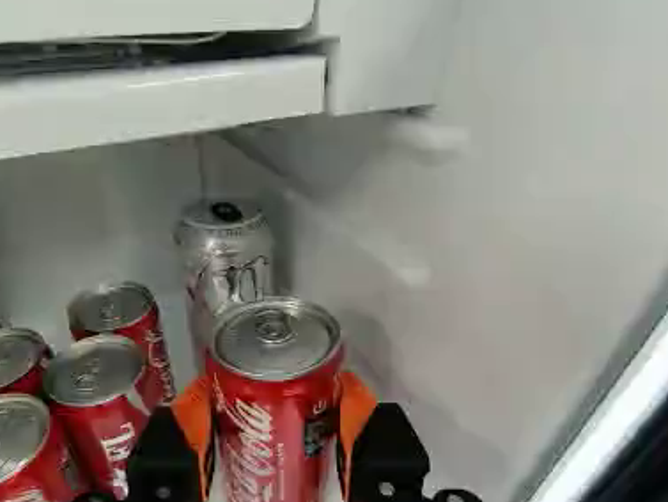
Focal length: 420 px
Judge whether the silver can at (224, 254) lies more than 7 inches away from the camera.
Yes.
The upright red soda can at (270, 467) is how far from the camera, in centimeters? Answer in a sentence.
The estimated depth of the upright red soda can at (270, 467) from the camera is 14.4 centimeters.
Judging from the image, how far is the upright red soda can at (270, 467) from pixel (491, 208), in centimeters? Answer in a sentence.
The straight-line distance between the upright red soda can at (270, 467) and pixel (491, 208) is 12.1 centimeters.
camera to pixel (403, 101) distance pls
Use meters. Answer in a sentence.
Relative to the camera, pixel (403, 101) sits at a depth of 0.166 meters.
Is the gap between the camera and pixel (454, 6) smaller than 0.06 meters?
No.
